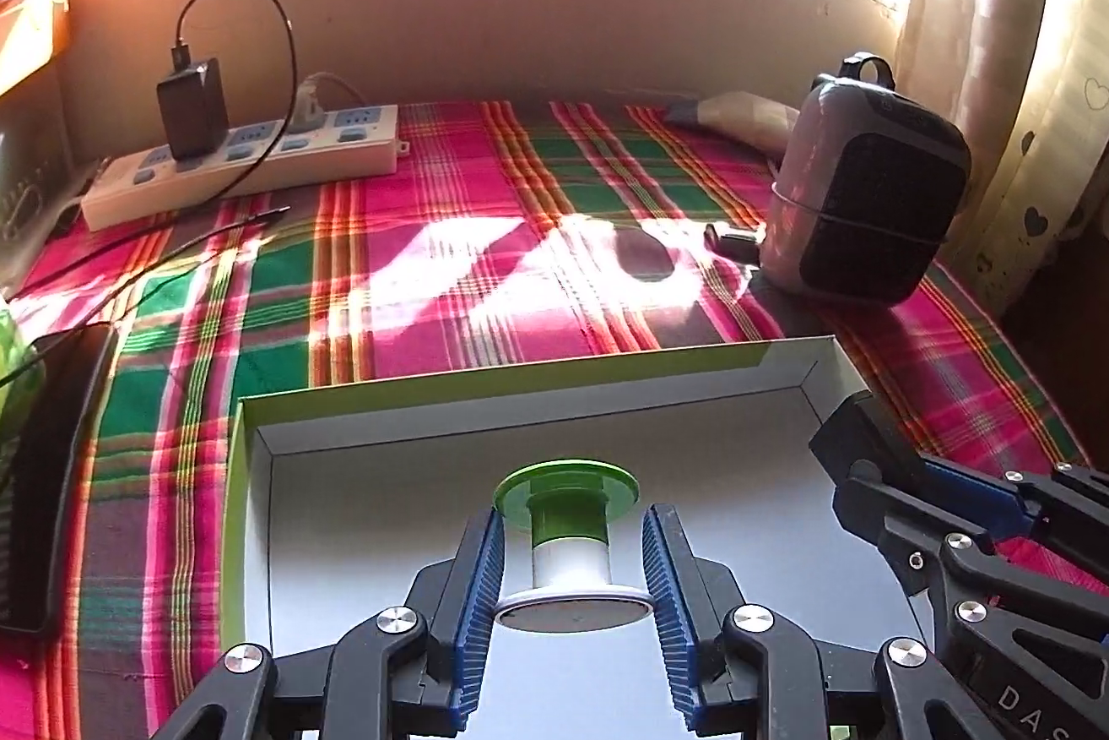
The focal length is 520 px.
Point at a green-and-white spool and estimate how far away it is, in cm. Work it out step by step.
Location: (570, 501)
Endpoints: (570, 459), (574, 632)
Apparent size = √((574 - 570)² + (632 - 459)²) = 173 px
Real size ≈ 3.7 cm
Depth = focal length · real size / apparent size = 520 · 3.7 / 173 = 11.1 cm
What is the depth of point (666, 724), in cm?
13.6
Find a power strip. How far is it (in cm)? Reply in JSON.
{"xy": [354, 143], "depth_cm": 28.9}
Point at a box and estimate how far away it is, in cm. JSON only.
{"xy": [349, 486], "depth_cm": 17.2}
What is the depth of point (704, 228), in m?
0.320
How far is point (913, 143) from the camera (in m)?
0.200
